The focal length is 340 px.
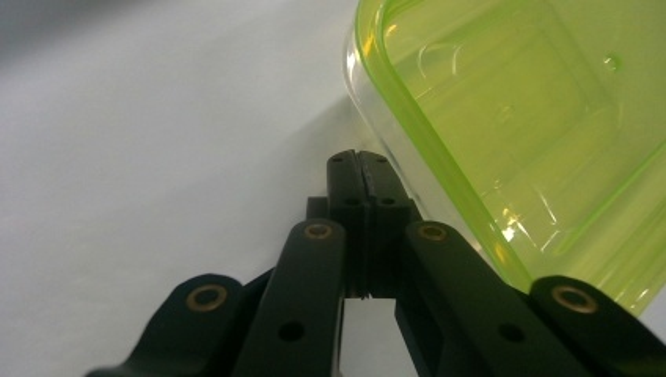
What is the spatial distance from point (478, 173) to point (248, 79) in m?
0.10

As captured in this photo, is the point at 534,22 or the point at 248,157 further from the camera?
the point at 534,22

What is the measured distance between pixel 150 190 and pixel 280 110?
5.1cm

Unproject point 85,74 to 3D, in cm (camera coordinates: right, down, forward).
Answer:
(-7.9, -3.6, 10.7)

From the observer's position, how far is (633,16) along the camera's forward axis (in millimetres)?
185

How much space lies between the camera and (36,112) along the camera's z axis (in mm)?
103

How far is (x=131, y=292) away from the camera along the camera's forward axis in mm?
103

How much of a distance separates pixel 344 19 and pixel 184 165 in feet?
0.26

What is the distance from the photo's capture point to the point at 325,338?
51 millimetres

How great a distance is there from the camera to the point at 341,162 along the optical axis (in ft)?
0.39

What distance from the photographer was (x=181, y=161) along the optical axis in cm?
11.2

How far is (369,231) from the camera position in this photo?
3.30 inches

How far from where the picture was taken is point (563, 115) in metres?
0.16

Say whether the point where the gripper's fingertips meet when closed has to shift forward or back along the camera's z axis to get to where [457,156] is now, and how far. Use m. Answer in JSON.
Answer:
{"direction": "forward", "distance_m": 0.039}

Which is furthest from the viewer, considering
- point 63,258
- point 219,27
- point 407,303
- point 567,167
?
point 567,167

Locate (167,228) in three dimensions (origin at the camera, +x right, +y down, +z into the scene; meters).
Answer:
(-0.053, 0.013, 0.108)

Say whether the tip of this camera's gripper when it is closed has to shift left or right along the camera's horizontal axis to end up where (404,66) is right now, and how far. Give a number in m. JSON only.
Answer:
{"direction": "right", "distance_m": 0.024}

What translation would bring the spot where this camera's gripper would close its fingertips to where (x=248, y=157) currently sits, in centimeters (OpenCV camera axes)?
(-3.4, -0.6, 1.0)

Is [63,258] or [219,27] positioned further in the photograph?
[219,27]

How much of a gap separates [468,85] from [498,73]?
0.063 feet

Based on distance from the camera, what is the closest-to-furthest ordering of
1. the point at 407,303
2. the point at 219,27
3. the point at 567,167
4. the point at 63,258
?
the point at 407,303 < the point at 63,258 < the point at 219,27 < the point at 567,167

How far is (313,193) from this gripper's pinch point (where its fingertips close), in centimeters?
1.9

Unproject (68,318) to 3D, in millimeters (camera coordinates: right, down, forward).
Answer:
(-77, 37, 98)

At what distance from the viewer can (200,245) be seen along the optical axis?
0.361 feet

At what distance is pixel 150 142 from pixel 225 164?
0.02 meters

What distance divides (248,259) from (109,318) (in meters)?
0.04
